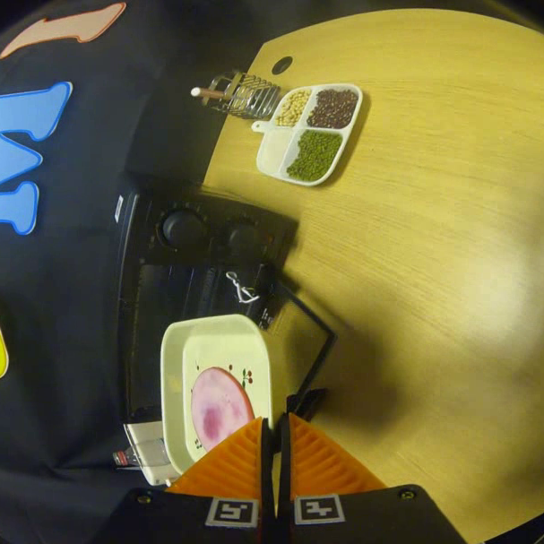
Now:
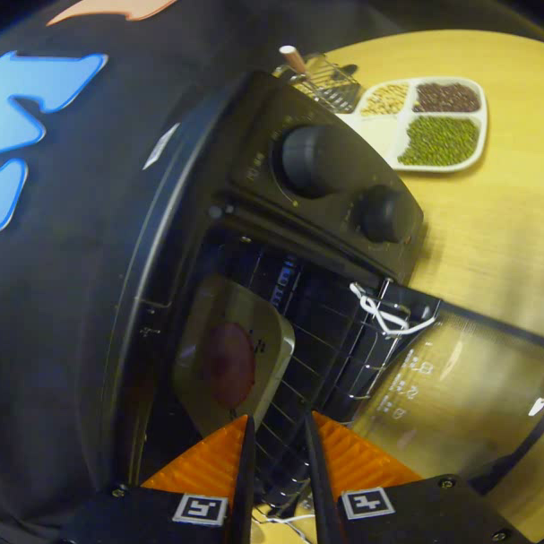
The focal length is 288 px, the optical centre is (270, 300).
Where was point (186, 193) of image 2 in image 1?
[127, 261]
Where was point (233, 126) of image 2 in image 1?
[137, 230]
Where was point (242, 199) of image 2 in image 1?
[150, 256]
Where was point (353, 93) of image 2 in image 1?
[277, 96]
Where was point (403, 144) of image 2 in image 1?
[294, 156]
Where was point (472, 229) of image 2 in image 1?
[322, 229]
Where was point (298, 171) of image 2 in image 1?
[170, 240]
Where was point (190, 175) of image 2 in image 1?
[127, 254]
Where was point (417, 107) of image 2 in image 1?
[310, 119]
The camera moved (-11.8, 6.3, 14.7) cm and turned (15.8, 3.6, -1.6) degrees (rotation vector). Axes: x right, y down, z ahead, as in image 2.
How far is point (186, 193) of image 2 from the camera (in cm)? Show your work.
Match in image 1: (127, 261)
Lens distortion: too large to triangulate
Depth ≈ 8.9 cm
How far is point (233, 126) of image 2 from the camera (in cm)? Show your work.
Match in image 1: (137, 230)
Lens distortion: too large to triangulate
Depth ≈ 8.8 cm
